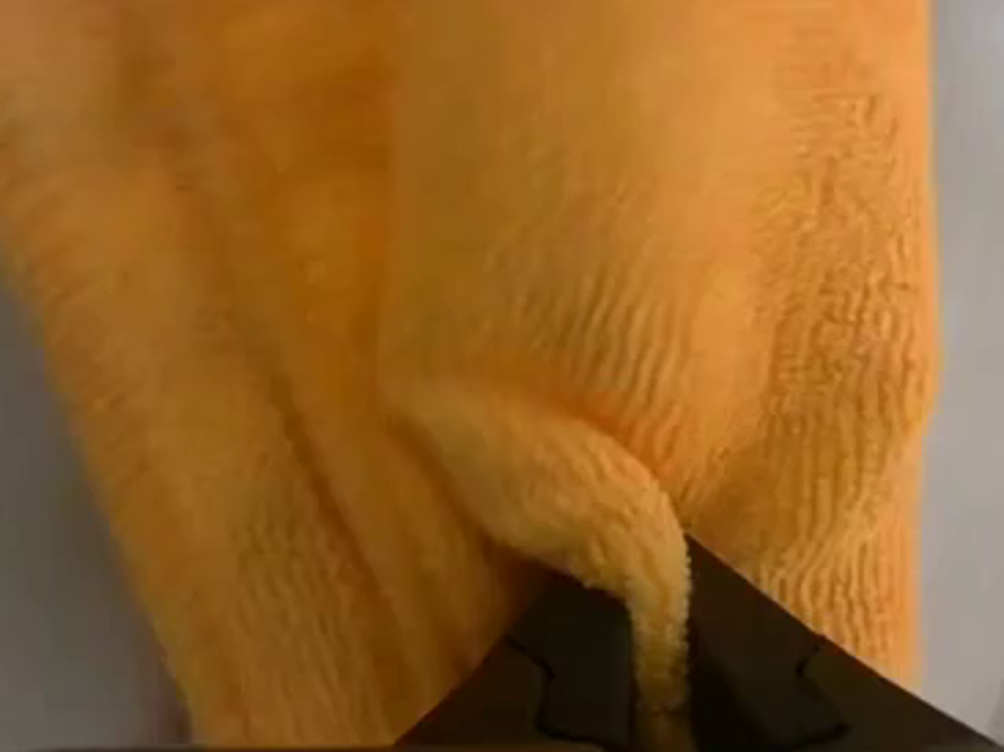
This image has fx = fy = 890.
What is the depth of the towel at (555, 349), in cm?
9.5
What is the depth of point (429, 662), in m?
0.098
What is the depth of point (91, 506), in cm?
9.1
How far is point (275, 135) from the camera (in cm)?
9.3
